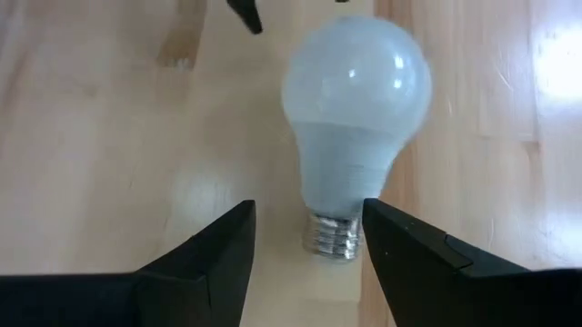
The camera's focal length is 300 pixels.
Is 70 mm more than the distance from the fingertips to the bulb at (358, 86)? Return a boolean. True
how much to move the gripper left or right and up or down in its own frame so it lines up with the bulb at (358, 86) 14 mm right, 44 mm up
